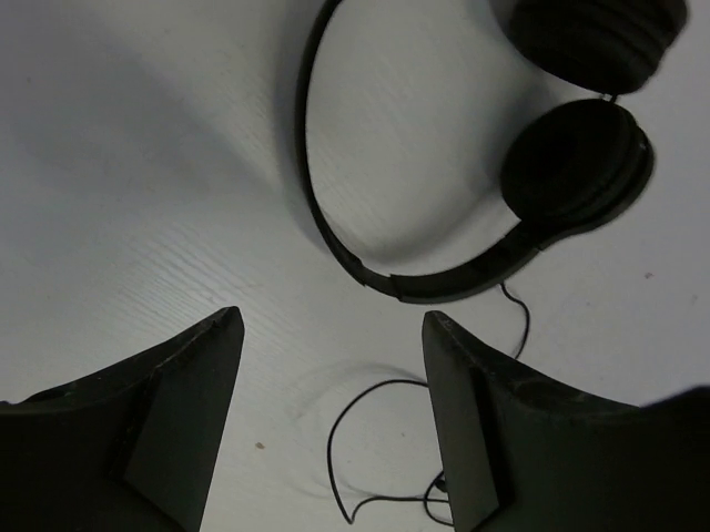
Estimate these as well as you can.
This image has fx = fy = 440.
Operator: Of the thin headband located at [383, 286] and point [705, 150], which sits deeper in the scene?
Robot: Point [705, 150].
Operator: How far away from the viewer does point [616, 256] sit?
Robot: About 32.8cm.
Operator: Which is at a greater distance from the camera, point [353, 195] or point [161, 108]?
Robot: Point [353, 195].
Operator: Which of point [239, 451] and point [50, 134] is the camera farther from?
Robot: Point [239, 451].
